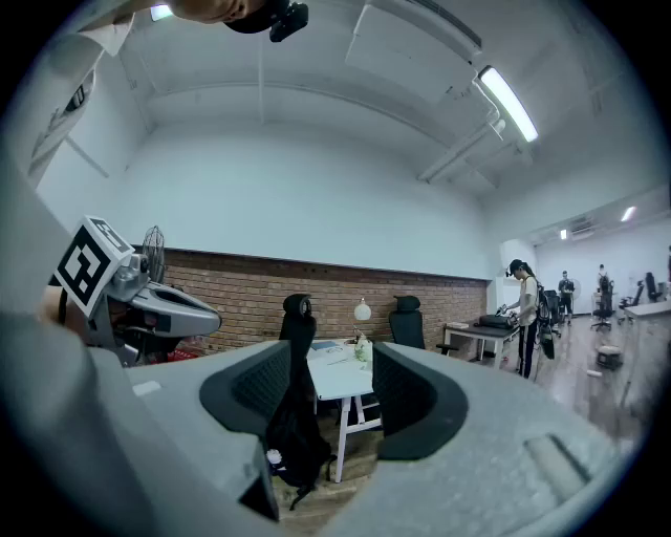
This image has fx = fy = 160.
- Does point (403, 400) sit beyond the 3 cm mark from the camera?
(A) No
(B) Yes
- B
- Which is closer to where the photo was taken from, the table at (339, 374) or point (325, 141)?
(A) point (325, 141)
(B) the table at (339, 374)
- B
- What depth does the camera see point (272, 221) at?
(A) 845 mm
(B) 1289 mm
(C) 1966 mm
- B
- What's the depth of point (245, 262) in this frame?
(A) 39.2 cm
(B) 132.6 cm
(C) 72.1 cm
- B
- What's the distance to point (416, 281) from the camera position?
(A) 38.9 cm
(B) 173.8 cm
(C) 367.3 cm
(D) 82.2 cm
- B
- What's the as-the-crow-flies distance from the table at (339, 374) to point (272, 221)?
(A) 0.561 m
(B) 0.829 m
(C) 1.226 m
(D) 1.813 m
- C
